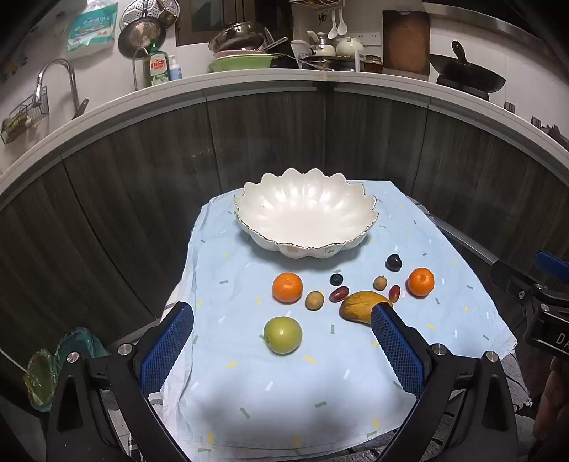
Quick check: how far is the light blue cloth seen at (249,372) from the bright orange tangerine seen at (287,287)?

131mm.

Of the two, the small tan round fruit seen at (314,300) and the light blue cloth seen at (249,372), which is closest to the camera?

The light blue cloth.

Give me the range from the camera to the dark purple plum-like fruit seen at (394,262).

346mm.

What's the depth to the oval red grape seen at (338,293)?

312mm.

